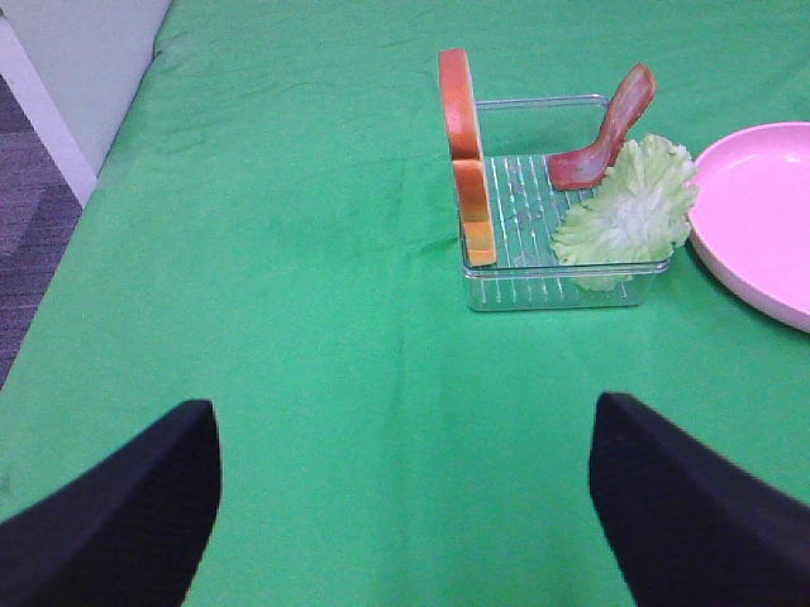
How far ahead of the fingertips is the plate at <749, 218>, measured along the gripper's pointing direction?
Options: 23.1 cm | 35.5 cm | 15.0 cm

35.5 cm

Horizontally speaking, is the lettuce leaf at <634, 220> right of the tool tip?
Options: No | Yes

Yes

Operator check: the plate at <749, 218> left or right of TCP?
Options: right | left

right

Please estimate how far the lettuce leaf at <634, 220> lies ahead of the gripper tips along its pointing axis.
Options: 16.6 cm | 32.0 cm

32.0 cm

